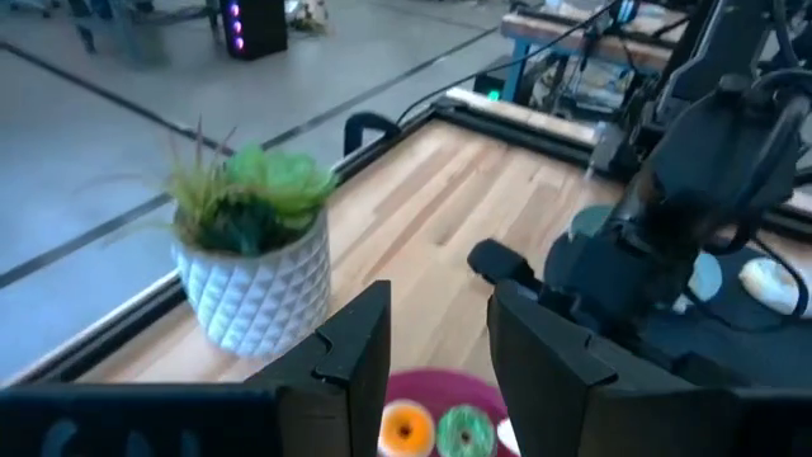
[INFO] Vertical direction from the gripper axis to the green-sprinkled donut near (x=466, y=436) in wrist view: Down
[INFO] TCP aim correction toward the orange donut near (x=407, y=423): 12 mm left, then 207 mm down
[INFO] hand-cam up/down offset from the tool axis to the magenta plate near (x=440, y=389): 199 mm down
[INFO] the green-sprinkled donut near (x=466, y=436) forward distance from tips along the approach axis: 161 mm
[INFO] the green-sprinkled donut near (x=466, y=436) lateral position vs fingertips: 36 mm right
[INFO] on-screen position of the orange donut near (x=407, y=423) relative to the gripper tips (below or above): Below
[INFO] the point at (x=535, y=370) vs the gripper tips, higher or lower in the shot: Lower
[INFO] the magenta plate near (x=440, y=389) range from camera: 363 mm
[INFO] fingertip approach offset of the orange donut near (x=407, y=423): 167 mm
